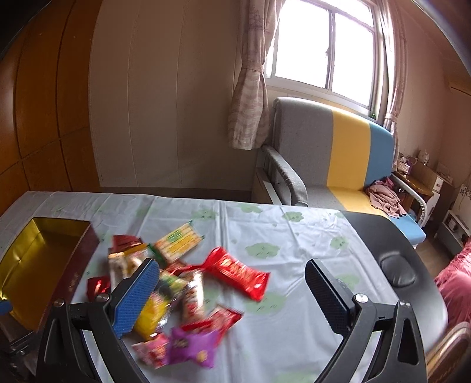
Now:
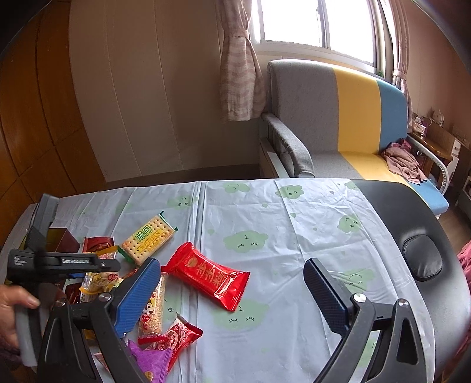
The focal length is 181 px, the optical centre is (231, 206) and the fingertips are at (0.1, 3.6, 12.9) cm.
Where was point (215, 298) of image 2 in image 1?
[245, 291]
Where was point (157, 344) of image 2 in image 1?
[204, 328]
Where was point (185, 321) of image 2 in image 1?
[226, 308]
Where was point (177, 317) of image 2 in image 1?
[217, 305]
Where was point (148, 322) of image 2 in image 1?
[194, 309]
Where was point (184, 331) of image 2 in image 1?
[227, 315]
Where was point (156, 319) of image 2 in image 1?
[201, 306]
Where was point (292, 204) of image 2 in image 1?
[295, 226]
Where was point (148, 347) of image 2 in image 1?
[194, 332]
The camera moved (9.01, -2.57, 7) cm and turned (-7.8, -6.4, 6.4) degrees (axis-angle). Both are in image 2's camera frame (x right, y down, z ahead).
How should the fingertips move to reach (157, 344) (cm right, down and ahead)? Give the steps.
Match in image 1: (204, 328)
Lens distortion: too large to triangulate
Depth by eye ≈ 15.4 cm
Right of the camera ≈ -8.7 cm
Down from the camera ≈ 16.3 cm
From the fingertips = (right, down, depth) − fingertips = (-8.7, 16.3, 15.4) − (0.1, 3.6, 12.9) = (-8.8, 12.7, 2.5) cm
Is that point where the fingertips would close? no
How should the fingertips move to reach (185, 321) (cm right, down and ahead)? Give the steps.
Match in image 1: (226, 308)
Lens distortion: too large to triangulate
Depth by eye ≈ 18.4 cm
Right of the camera ≈ -5.6 cm
Down from the camera ≈ 14.1 cm
From the fingertips = (right, down, depth) − fingertips = (-5.6, 14.1, 18.4) − (0.1, 3.6, 12.9) = (-5.7, 10.5, 5.5) cm
Is that point where the fingertips would close? no
